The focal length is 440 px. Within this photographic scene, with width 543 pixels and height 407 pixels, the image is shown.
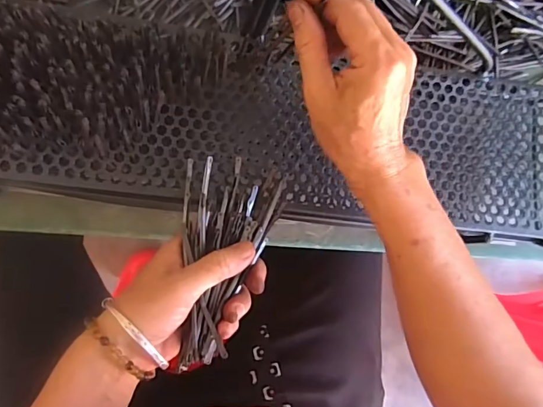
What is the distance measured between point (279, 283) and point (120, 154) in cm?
24.7

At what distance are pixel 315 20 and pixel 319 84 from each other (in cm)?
3.9

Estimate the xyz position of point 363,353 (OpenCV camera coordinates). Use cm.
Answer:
(9.8, 16.3, 49.5)

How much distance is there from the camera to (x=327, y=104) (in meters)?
0.28

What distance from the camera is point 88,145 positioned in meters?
0.33

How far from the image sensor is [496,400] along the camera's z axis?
0.969 feet

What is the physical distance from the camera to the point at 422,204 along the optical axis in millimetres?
301

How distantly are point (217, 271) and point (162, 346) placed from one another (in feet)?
0.23

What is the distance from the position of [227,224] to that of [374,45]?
0.15 m

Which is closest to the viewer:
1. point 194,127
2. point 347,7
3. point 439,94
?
point 347,7

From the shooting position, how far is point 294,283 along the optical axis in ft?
1.66

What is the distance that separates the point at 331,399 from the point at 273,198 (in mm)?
244

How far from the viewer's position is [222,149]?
14.14 inches

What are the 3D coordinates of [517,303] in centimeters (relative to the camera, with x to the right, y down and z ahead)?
(59.3, 24.2, 114.1)

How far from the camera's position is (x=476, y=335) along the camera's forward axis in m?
0.30

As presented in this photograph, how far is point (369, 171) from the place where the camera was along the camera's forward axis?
0.968 feet

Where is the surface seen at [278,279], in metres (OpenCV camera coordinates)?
(0.006, 0.086, 0.506)

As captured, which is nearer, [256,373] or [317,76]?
[317,76]

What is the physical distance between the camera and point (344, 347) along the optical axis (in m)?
0.48

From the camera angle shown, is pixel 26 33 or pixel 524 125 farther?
pixel 524 125

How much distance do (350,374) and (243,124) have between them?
0.29 m

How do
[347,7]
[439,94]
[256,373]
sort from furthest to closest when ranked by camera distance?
[256,373]
[439,94]
[347,7]

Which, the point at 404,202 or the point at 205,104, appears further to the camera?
the point at 205,104
